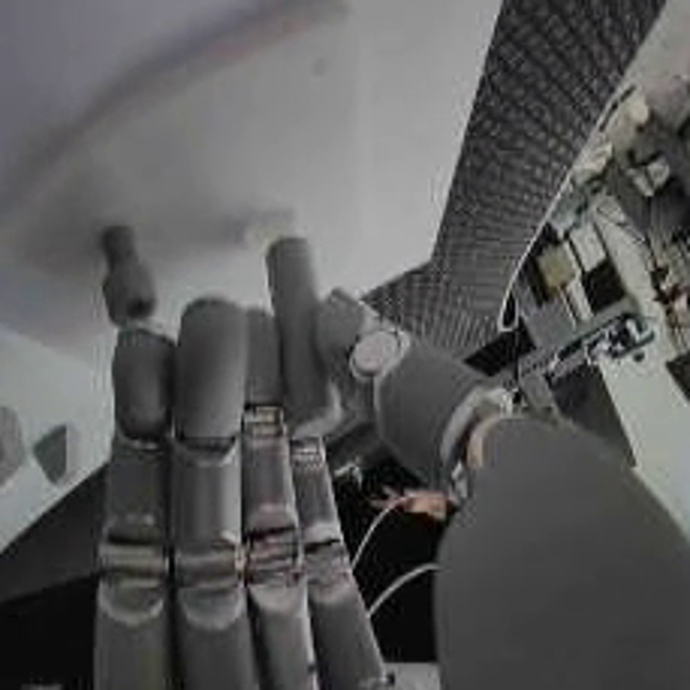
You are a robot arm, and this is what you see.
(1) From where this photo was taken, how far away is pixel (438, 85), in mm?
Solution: 125mm
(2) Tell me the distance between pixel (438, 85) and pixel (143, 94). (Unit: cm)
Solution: 8.9cm
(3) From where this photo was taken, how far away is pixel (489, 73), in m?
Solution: 0.137m
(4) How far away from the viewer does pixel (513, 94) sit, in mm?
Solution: 152mm
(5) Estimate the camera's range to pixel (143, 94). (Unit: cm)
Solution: 8.1cm
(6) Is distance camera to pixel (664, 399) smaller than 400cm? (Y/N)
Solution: Y
